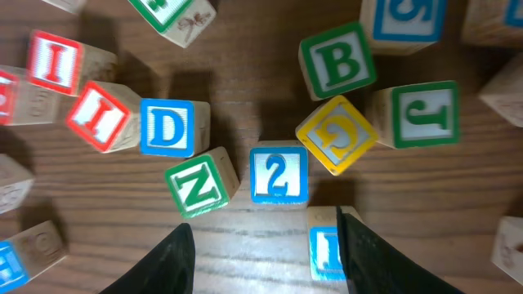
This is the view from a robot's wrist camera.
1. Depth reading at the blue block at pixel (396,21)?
4.8 in
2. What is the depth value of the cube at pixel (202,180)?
5.6 in
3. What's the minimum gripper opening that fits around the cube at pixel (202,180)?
1.5 in
